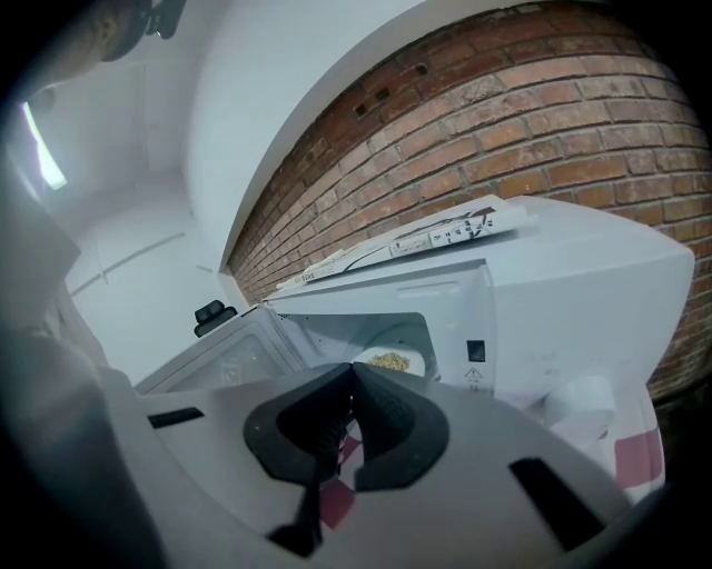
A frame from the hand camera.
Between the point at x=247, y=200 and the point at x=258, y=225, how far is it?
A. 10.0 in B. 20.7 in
A. 10.0 in

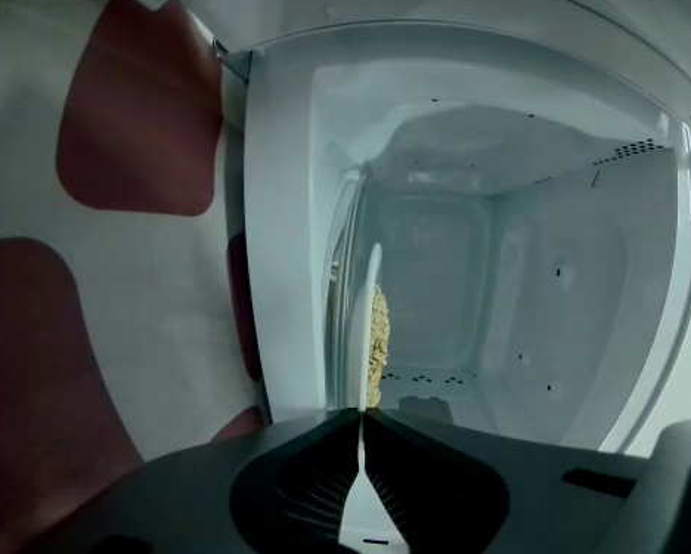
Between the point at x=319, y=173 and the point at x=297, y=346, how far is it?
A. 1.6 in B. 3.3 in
B. 3.3 in

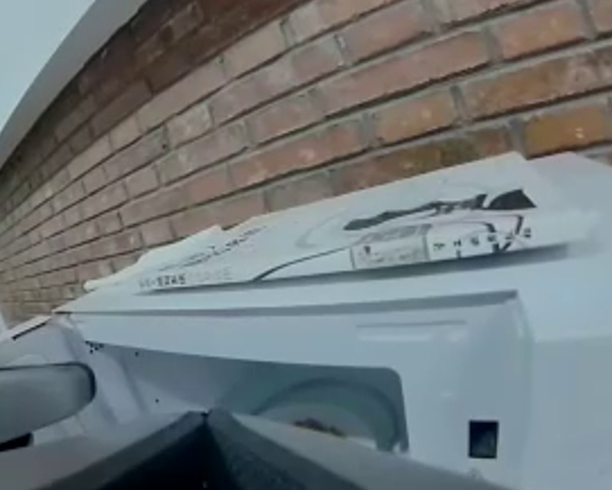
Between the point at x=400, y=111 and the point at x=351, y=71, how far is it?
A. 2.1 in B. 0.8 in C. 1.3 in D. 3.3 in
D. 3.3 in

